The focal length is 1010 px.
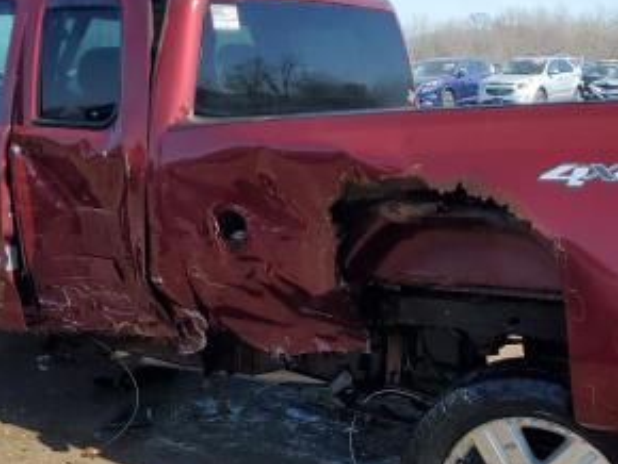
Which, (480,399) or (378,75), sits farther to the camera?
(378,75)

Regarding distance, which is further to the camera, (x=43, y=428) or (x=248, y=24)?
(x=43, y=428)

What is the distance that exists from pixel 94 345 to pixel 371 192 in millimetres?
1941

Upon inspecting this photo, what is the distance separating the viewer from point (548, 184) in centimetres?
284

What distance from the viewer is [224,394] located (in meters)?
5.26

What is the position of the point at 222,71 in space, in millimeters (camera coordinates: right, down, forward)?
(-334, -624, 3932)

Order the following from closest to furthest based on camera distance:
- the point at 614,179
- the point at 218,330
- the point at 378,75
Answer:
the point at 614,179, the point at 218,330, the point at 378,75

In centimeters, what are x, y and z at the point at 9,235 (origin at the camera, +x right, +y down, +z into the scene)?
(-125, 1, 425)

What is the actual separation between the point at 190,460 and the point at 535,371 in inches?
73.8

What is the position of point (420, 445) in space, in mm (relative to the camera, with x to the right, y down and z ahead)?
(365, 699, 3263)

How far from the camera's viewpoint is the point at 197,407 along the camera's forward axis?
5.10 meters

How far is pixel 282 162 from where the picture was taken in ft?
11.0

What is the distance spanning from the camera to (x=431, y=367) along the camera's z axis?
12.2 ft

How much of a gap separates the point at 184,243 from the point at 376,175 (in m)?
0.89

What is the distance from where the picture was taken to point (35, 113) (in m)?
4.17

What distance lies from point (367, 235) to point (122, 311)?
122 cm

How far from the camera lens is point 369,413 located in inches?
156

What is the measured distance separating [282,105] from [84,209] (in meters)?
0.90

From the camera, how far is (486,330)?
3.39 meters

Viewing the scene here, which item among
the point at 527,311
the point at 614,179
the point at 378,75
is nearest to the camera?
the point at 614,179

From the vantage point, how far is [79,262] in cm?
409

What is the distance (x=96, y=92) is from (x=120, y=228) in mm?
560

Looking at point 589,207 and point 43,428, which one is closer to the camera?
point 589,207
